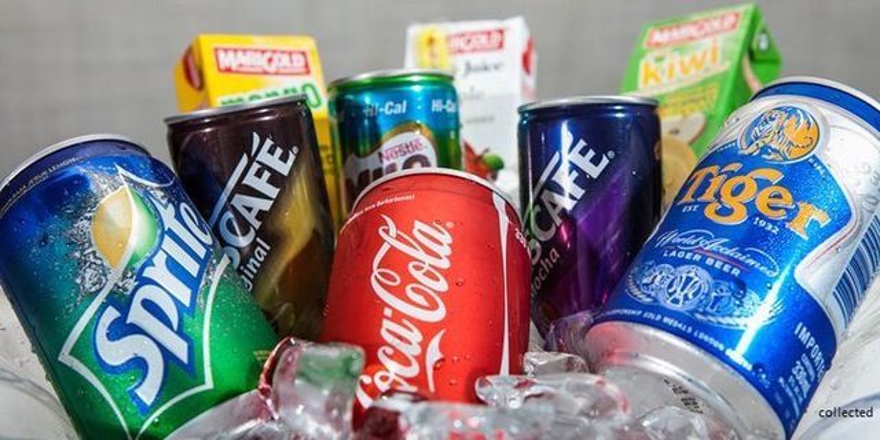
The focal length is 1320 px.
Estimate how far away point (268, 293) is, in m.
0.48
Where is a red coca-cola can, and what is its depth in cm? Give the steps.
Location: (431, 285)
Edges: (425, 392), (436, 169)
Apparent span = √((436 - 425)² + (392 - 169)²) = 223 px
Actual span ≈ 7.4 cm
Depth = focal length × actual span / apparent span = 1320 × 7.4 / 223 = 43.8 cm
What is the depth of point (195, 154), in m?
0.48
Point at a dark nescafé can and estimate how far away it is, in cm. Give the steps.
Location: (261, 201)
Edges: (226, 107), (314, 336)
Apparent span = √((314 - 226)² + (336 - 107)²) = 245 px
Actual span ≈ 8.9 cm
Depth = focal length × actual span / apparent span = 1320 × 8.9 / 245 = 48.0 cm
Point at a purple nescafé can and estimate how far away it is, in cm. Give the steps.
Location: (587, 195)
Edges: (543, 330), (604, 96)
Apparent span = √((604 - 543)² + (330 - 96)²) = 242 px
Actual span ≈ 9.0 cm
Depth = focal length × actual span / apparent span = 1320 × 9.0 / 242 = 49.1 cm
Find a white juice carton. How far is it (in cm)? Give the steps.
Location: (483, 87)
Edges: (462, 22), (519, 202)
Apparent span = √((519 - 462)² + (202 - 22)²) = 189 px
Actual span ≈ 10.2 cm
Depth = focal length × actual span / apparent span = 1320 × 10.2 / 189 = 71.2 cm
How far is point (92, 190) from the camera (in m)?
0.43
